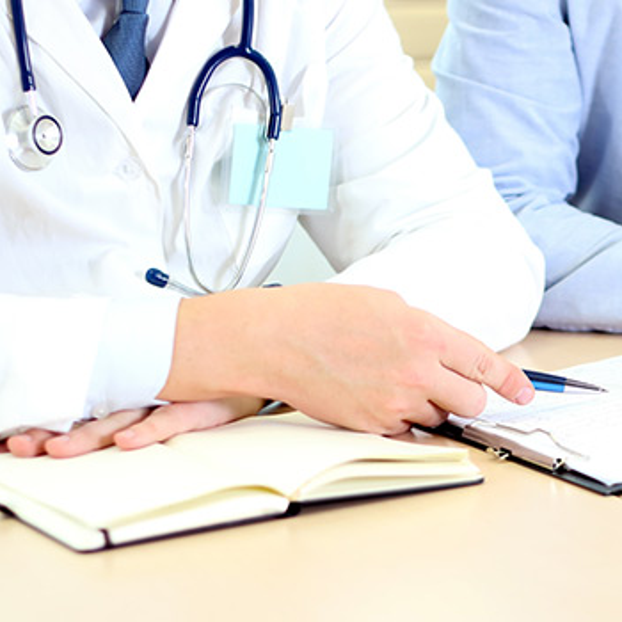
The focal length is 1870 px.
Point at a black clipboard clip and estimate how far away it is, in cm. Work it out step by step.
Pixel: (512, 446)
Edge pixels: (462, 430), (566, 464)
Apparent size = √((566 − 462)² + (464 − 430)²) = 109 px
Actual size ≈ 6.2 cm
Depth = focal length × actual size / apparent size = 1870 × 6.2 / 109 = 106.4 cm
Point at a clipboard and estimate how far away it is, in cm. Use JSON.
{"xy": [619, 489], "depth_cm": 98.3}
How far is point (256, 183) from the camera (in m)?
1.33
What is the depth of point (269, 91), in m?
1.31
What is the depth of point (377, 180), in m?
1.39
